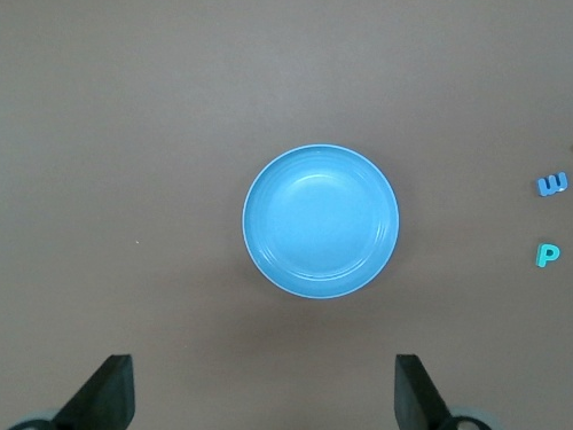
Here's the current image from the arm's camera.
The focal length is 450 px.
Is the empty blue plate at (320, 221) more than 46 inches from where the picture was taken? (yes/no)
No
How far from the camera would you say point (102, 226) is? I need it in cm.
About 59.4 centimeters
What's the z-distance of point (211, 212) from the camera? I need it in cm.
About 58.7 centimeters
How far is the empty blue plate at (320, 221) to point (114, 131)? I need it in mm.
About 293 millimeters
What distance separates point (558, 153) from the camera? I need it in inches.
About 22.2 inches
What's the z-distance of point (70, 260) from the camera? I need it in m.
About 0.602 meters
